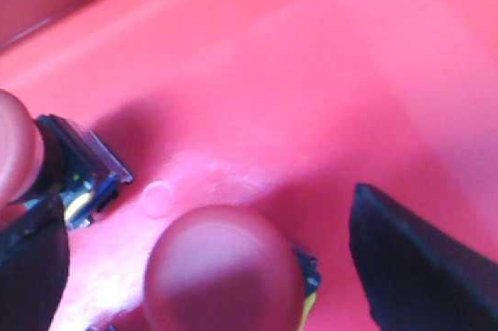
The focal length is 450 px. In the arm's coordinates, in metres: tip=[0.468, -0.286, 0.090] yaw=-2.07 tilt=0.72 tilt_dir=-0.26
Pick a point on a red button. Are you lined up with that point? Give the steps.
Red button: at (221, 267)
Where the gripper would land, going straight down: (215, 225)
Offset right in the picture ≈ 0.004 m
Offset up in the picture ≈ -0.009 m
Picture right, in the arm's axes = (cos(yaw), sin(yaw)) = (cos(-2.07), sin(-2.07)) = (-0.479, -0.878)
Picture up, in the arm's axes = (-sin(yaw), cos(yaw)) = (0.878, -0.479)
Move = offset right × picture right + offset up × picture up = 0.004 × (-0.479, -0.878) + (-0.009) × (0.878, -0.479) = (-0.010, 0.001) m
Target = tip + move = (0.468, -0.286) + (-0.010, 0.001) = (0.458, -0.285) m
Distance to move = √((-0.010)² + 0.001²) = 0.010 m
Lined up (within 0.02 m)? 0.010 < 0.02, so yes
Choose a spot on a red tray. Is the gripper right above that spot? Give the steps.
Red tray: at (298, 49)
Where the gripper would land, going straight down: (215, 225)
Offset right in the picture ≈ 0.026 m
Offset up in the picture ≈ 0.076 m
Picture right, in the arm's axes = (cos(yaw), sin(yaw)) = (cos(-2.07), sin(-2.07)) = (-0.479, -0.878)
Picture up, in the arm's axes = (-sin(yaw), cos(yaw)) = (0.878, -0.479)
Move = offset right × picture right + offset up × picture up = 0.026 × (-0.479, -0.878) + 0.076 × (0.878, -0.479) = (0.054, -0.059) m
Target = tip + move = (0.468, -0.286) + (0.054, -0.059) = (0.522, -0.345) m
Distance to move = √(0.054² + (-0.059)²) = 0.080 m
Lined up (within 0.02 m)? 0.080 ≥ 0.02, so no
